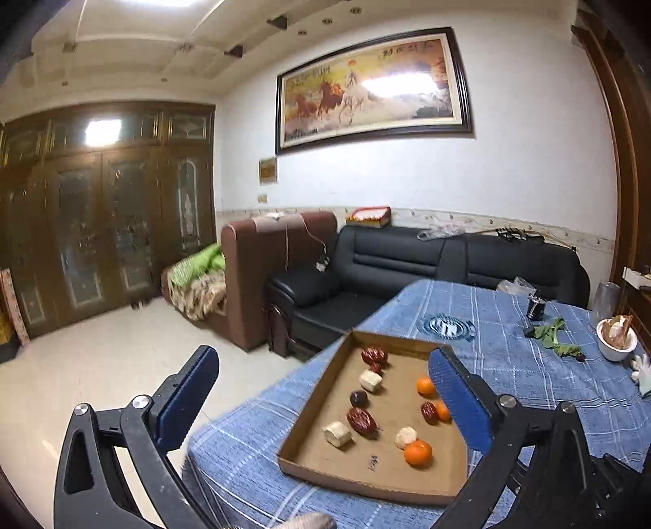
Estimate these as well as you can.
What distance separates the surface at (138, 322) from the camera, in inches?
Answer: The surface at (138, 322) is at a depth of 79.5 in.
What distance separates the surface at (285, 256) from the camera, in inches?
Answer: The surface at (285, 256) appears at a camera distance of 67.9 in.
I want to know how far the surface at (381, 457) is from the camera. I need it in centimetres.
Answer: From the viewpoint of this photo, the surface at (381, 457) is 23.5 cm away.
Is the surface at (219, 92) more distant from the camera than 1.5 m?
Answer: yes
